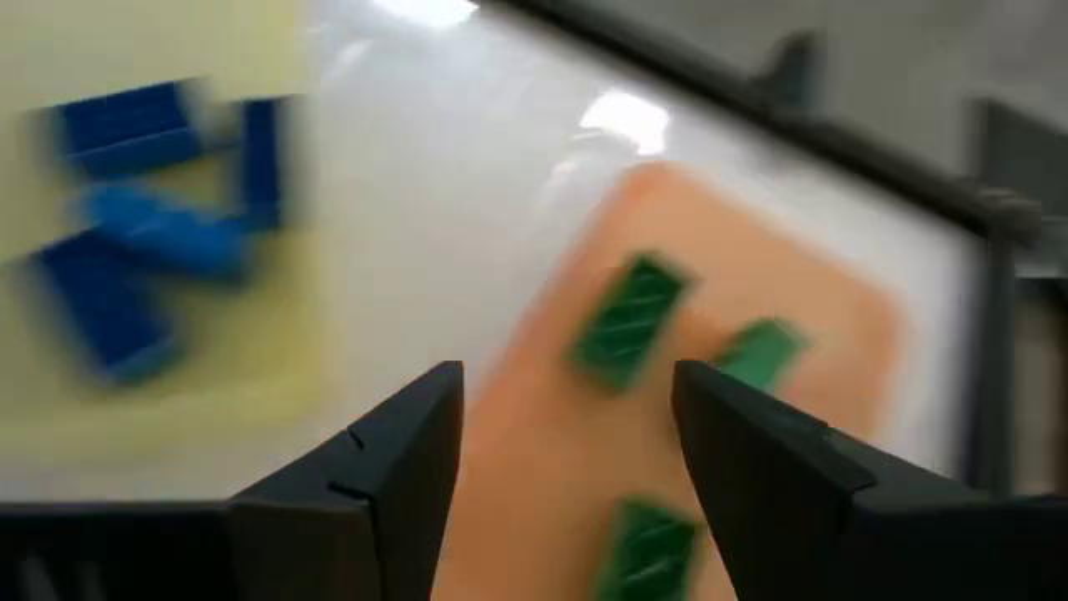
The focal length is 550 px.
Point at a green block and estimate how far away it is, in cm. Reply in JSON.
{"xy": [643, 576], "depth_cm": 20.1}
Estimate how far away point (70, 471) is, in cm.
21.3
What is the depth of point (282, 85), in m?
0.31
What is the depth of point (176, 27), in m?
0.32
